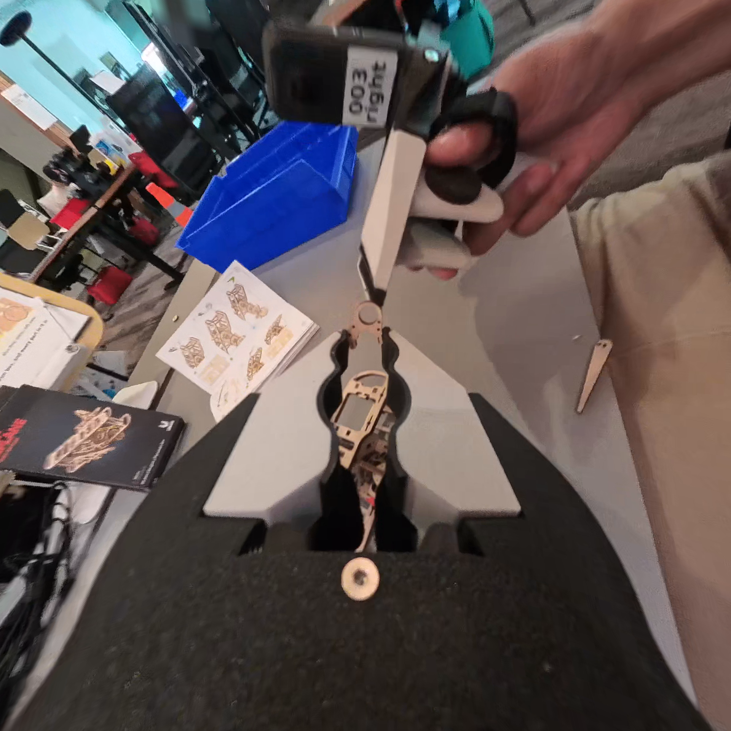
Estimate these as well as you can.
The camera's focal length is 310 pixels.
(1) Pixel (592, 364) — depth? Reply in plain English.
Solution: About 19.3 centimetres.
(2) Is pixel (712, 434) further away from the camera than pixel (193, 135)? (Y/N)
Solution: N.
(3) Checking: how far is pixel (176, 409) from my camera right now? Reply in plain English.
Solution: Close to 45.9 centimetres.
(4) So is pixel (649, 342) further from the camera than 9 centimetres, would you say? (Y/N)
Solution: Y.
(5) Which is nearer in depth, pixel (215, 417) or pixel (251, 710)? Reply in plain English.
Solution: Pixel (251, 710), by the look of it.
